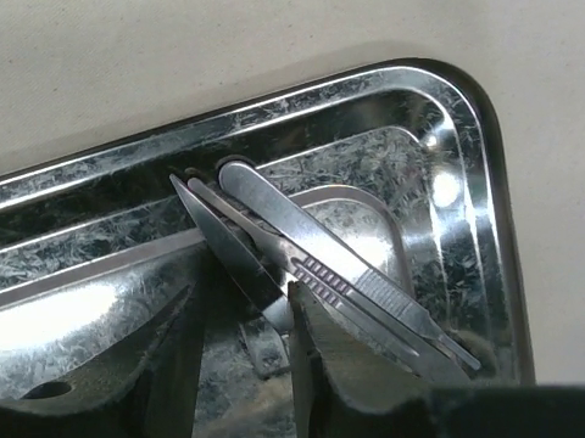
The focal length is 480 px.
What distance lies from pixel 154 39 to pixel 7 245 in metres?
0.08

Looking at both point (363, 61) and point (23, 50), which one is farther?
point (363, 61)

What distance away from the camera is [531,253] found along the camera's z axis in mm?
183

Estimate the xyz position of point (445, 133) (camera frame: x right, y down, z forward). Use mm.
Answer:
(51, -29, 160)

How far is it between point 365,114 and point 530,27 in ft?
0.21

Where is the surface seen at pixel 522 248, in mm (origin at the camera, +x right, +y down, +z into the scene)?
(86, 11, 181)

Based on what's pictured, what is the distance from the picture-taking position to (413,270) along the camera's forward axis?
6.75 inches

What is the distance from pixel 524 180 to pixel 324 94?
0.08 m

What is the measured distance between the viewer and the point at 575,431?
1.30 inches

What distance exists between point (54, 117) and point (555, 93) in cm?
16.5

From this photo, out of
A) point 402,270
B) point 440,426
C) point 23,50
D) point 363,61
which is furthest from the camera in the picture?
point 402,270

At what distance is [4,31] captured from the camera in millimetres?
126

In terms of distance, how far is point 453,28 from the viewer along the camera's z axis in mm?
153

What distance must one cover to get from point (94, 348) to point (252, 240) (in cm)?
6.3

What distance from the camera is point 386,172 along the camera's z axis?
0.524 ft

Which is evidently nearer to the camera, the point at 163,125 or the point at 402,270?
the point at 163,125

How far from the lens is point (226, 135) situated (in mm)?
144

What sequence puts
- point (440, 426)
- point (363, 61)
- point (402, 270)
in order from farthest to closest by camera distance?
point (402, 270) → point (363, 61) → point (440, 426)

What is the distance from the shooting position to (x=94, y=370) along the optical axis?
0.263ft

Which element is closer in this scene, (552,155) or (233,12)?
(233,12)

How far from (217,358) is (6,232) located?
0.08 metres

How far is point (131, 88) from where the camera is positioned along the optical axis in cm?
13.7

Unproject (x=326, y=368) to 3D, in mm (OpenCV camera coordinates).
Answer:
(6, 25, 82)
